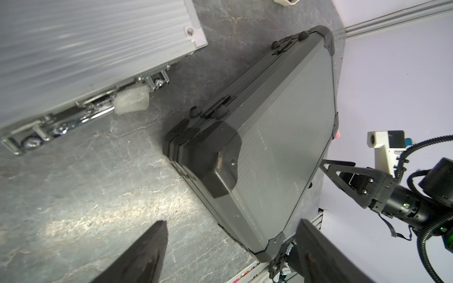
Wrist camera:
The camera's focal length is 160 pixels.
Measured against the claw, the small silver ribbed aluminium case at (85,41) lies left.
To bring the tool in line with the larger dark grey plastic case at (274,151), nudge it right.
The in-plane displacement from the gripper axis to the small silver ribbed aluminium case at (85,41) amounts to 0.09 m to the left and 0.09 m up.
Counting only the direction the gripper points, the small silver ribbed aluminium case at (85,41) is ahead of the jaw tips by 0.06 m.
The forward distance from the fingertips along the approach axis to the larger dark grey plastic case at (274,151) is 0.11 m.
